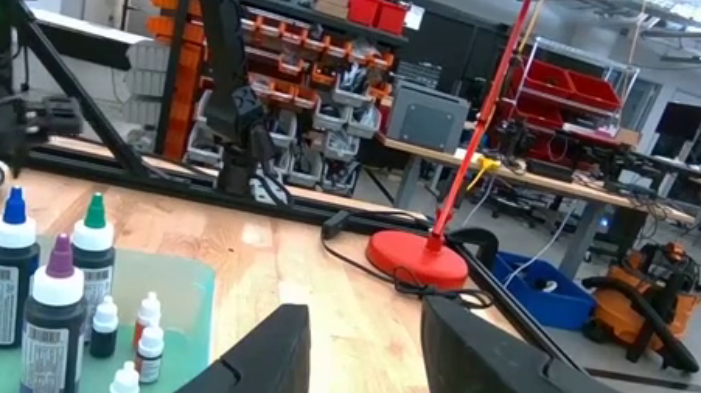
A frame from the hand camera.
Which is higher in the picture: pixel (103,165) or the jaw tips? Pixel (103,165)
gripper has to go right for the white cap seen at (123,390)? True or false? False
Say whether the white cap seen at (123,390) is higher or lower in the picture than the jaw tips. Lower
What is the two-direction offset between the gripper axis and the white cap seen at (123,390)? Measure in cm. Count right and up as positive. [-13.2, -14.8]
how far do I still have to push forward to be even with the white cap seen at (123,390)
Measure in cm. 16.0
